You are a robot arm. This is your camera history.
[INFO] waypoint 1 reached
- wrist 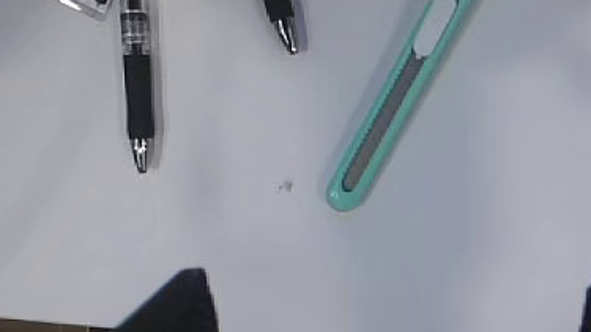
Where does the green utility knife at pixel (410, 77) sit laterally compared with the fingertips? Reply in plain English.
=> Approximately 1.1 centimetres to the right.
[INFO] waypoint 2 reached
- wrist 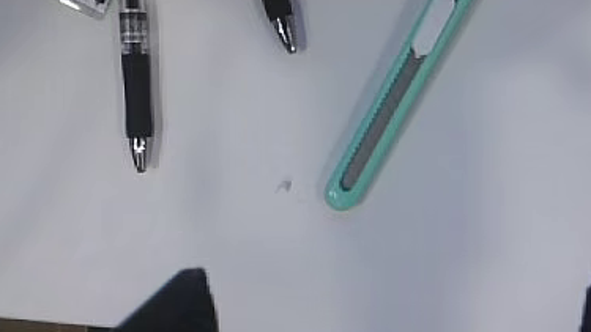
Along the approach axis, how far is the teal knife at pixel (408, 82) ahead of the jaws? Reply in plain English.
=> 21.1 centimetres along the approach axis.
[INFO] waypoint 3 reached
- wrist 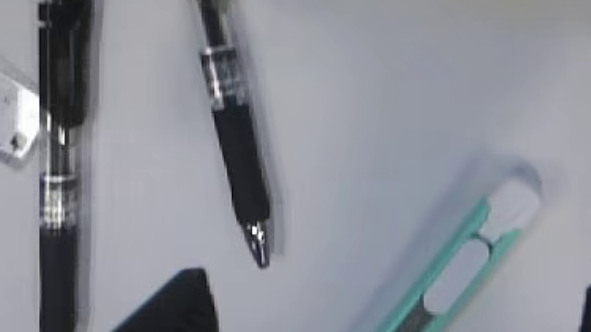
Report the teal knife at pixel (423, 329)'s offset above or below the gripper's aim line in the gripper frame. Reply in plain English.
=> Looks like 9.0 centimetres down.
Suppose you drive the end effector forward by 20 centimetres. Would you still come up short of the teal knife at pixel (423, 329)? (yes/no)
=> No
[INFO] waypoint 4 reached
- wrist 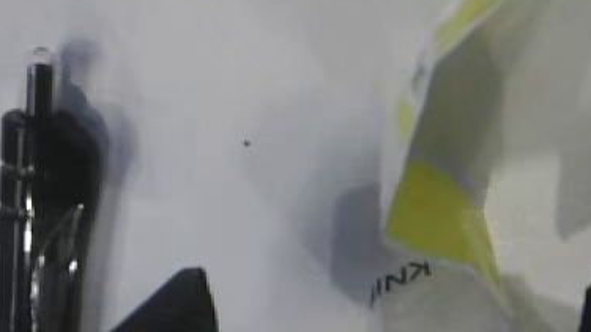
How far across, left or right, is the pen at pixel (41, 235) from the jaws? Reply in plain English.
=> I'd say 6.0 centimetres to the left.
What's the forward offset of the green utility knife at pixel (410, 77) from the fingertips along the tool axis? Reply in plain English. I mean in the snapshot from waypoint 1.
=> Something like 21.1 centimetres.
